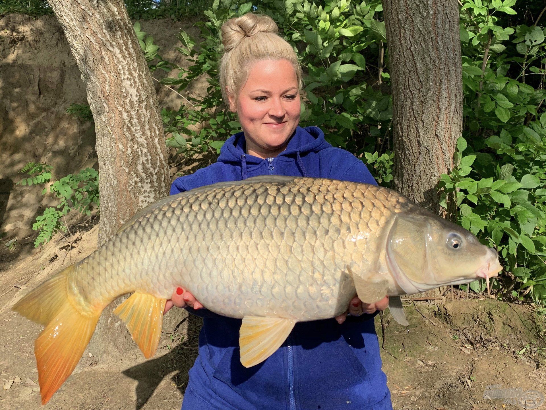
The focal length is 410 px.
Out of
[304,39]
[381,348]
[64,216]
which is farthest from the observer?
[64,216]

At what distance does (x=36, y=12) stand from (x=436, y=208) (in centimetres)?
576

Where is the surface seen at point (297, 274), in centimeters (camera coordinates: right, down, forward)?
(6, 18, 105)

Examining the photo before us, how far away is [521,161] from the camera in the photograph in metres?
2.23

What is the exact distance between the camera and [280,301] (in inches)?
42.2

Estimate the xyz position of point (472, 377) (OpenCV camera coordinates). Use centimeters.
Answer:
(104, 90, 215)

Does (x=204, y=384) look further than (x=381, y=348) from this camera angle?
No

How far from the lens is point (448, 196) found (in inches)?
89.1

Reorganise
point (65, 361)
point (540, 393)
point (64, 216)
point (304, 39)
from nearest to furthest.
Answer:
point (65, 361), point (540, 393), point (304, 39), point (64, 216)

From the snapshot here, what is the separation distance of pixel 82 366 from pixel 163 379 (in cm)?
57

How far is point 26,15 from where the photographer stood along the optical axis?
17.9ft

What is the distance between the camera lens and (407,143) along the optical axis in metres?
2.31

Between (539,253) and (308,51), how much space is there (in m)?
1.83

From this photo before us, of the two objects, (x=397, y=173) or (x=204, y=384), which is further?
(x=397, y=173)

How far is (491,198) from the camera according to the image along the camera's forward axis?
6.97 feet

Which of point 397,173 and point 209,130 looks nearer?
point 397,173

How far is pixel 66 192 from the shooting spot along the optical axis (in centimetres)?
360

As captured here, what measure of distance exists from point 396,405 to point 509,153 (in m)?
1.41

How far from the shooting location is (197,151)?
3641mm

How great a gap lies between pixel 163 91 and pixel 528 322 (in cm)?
408

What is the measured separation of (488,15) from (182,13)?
3704 millimetres

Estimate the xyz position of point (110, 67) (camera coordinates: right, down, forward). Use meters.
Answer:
(-0.93, -0.79, 2.36)

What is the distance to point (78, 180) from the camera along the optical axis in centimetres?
372
